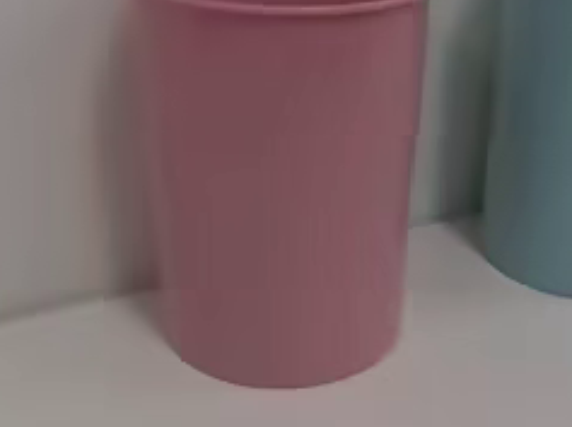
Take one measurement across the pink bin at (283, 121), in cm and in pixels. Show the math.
True span ≈ 14.4 cm
Edges: (148, 162), (411, 162)
Span in the image = 411 - 148 = 263 px
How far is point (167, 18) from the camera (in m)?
0.455
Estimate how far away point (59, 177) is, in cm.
58.1
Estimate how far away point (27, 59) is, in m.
0.540
